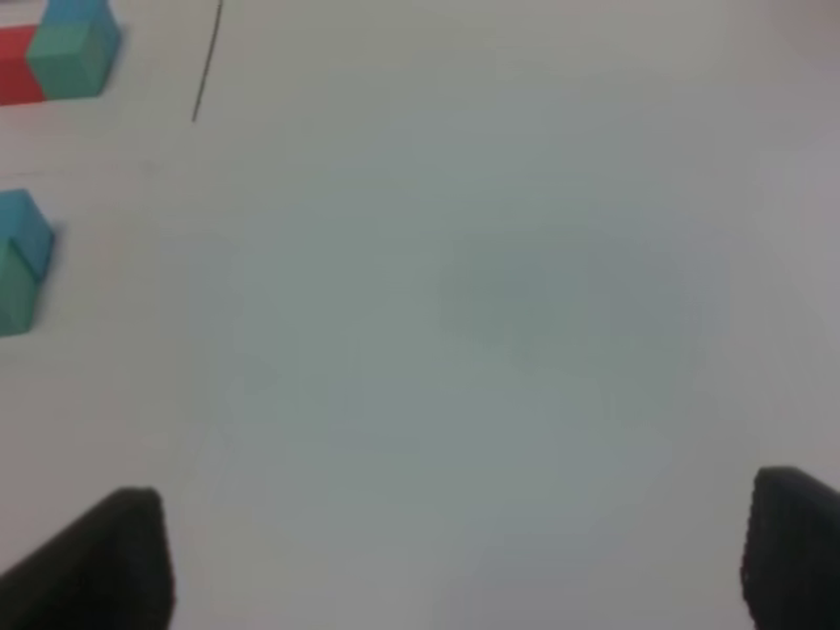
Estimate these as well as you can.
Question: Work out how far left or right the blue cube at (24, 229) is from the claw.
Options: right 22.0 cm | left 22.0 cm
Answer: left 22.0 cm

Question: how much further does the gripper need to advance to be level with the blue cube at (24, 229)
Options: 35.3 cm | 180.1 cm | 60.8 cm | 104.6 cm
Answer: 35.3 cm

